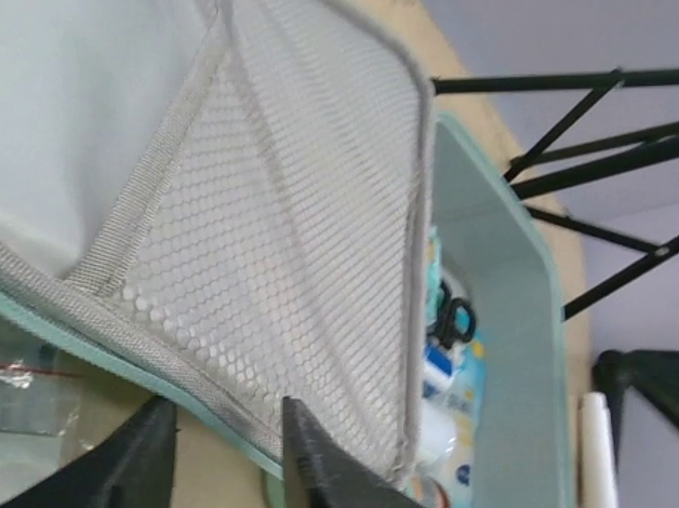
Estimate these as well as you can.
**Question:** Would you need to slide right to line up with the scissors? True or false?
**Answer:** true

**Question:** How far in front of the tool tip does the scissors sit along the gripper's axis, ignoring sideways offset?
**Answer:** 7.9 inches

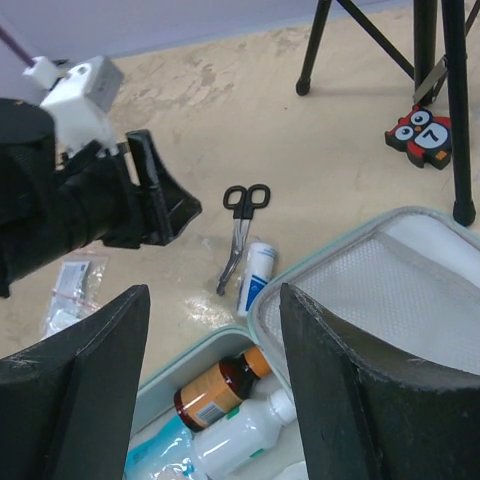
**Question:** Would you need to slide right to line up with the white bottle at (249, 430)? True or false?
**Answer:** true

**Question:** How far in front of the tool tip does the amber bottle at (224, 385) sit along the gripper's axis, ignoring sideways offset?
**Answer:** 2.0 inches

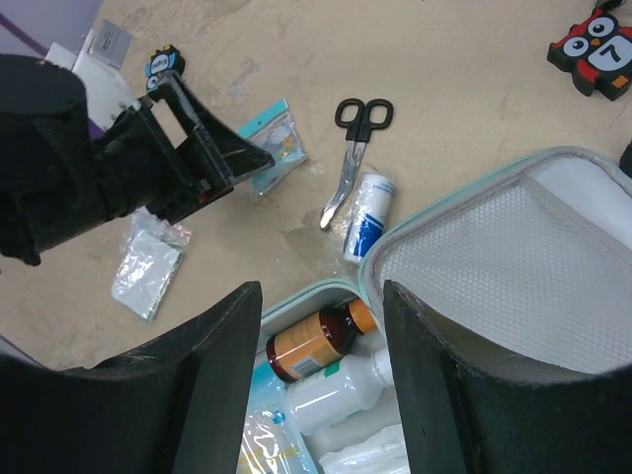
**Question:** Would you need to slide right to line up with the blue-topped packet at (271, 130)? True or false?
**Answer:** false

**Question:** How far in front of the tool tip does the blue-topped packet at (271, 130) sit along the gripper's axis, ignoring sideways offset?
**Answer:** 11.5 inches

